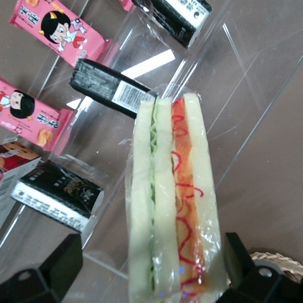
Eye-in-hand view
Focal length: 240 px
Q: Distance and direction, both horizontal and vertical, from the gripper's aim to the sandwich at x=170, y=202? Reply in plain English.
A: Lining the jaws up with the sandwich at x=170, y=202 requires a translation of 0.4 in to the right and 1.0 in up.
